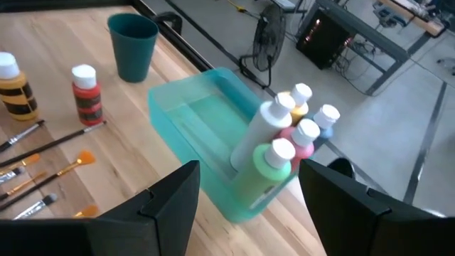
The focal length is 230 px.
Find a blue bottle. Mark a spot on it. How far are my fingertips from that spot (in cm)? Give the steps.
Where the fingertips would meet: pixel (254, 167), depth ~ 10.9 cm
Blue bottle: pixel (325, 117), depth ~ 31.6 cm
Ahead = object depth - fingertip depth = 31.6 - 10.9 = 20.7 cm
Right of the fingertips ~ 11.8 cm
Down from the fingertips ~ -3.3 cm
Distance = sqrt(ahead**2 + right**2 + down**2) = sqrt(20.7**2 + 11.8**2 + (-3.3)**2) = 24.1 cm
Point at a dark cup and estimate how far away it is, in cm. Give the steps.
Pixel: (133, 29)
Edge pixels: (132, 13), (132, 82)
Apparent span = 82 - 13 = 69 px
Real span ~ 12.3 cm
Distance = focal length * real span / apparent span = 230 * 12.3 / 69 = 41.0 cm
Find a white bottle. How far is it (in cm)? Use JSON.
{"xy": [272, 119], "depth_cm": 31.2}
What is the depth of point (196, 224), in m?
0.329
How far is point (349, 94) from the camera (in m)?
2.597
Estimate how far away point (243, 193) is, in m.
0.293
